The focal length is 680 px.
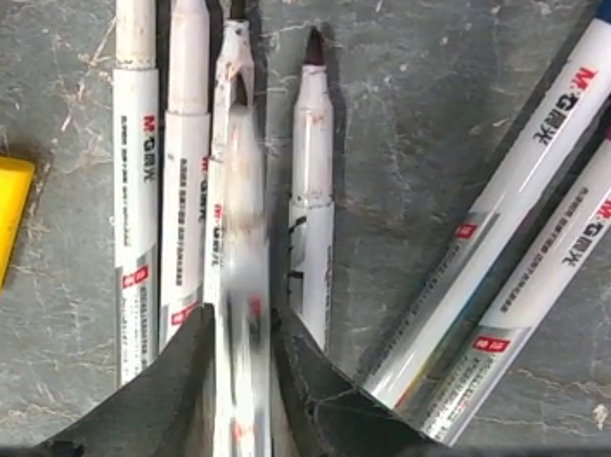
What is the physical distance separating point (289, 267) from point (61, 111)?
0.07 m

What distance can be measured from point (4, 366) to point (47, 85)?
8.4 centimetres

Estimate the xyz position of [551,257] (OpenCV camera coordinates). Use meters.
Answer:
(0.049, 0.006, 0.140)

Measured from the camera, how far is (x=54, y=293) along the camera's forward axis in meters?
0.17

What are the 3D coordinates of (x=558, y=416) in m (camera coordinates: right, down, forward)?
(0.059, 0.044, 0.162)

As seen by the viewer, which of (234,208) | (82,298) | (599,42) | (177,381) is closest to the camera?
(177,381)

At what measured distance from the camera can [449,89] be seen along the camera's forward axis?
0.463 ft

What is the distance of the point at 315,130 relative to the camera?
14.1cm

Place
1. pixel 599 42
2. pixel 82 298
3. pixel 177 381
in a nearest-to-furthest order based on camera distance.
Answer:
pixel 177 381
pixel 599 42
pixel 82 298

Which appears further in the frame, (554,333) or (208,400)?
(554,333)

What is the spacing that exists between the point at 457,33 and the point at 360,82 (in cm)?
2.1

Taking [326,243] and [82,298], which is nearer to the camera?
[326,243]

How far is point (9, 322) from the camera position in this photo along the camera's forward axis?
18.1 centimetres

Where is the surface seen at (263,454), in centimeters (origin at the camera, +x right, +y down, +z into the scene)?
(-1.0, 5.5, 16.1)

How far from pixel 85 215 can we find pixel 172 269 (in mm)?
29

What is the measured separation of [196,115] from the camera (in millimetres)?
144

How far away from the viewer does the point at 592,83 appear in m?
0.13

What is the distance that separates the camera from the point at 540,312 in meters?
0.14

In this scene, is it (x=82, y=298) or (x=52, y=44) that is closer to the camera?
(x=52, y=44)

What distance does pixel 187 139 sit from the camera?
0.14 m

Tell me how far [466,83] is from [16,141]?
0.11m

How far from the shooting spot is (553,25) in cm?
13.4

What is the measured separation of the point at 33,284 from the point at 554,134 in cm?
13.1
